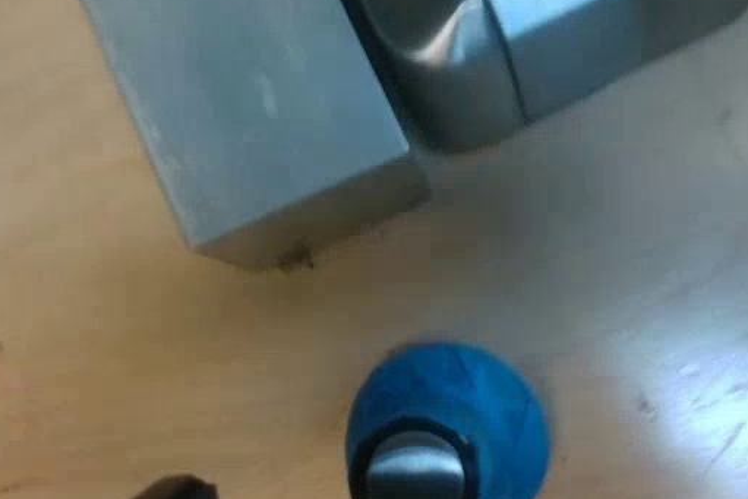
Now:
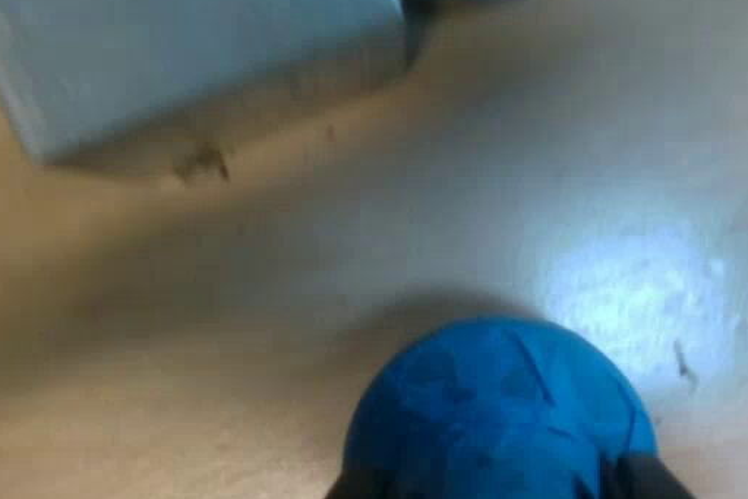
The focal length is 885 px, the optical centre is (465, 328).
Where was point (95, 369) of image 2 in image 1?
[221, 398]
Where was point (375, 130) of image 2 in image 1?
[412, 232]
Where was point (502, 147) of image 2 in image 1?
[501, 241]
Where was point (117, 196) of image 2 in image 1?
[240, 281]
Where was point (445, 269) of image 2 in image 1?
[461, 327]
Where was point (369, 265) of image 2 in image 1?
[407, 325]
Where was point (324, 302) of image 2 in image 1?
[376, 351]
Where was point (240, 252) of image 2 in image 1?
[320, 317]
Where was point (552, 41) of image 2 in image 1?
[534, 169]
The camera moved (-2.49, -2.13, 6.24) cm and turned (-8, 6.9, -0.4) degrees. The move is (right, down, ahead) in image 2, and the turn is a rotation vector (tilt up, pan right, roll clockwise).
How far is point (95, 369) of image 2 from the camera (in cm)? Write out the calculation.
Same point in image 1: (221, 398)
Lens distortion: small
With the camera's turn undone = (221, 398) rotated by (8, -6.9, 0.4) degrees = (102, 272)
Disparity in y = 272 − 369 = -97 px
Pixels from centre = 272 − 328 = -56 px
Depth = (focal length × move down − pixels from centre × move ahead) / disparity = (885 × (-2.13) − (-56) × 6.24) / (-97) = (-1885.05 − (-349.44)) / (-97) = -1535.61 / (-97) = 15.8 cm
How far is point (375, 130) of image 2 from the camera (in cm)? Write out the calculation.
Same point in image 1: (412, 232)
Lens distortion: small
With the camera's turn undone = (412, 232) rotated by (8, -6.9, 0.4) degrees = (302, 101)
Disparity in x = 302 − 375 = -73 px
Pixels from centre = 302 − 465 = -163 px
Depth = (focal length × move right − pixels from centre × move ahead) / disparity = (885 × (-2.49) − (-163) × 6.24) / (-73) = (-2203.65 − (-1017.12)) / (-73) = -1186.53 / (-73) = 16.3 cm
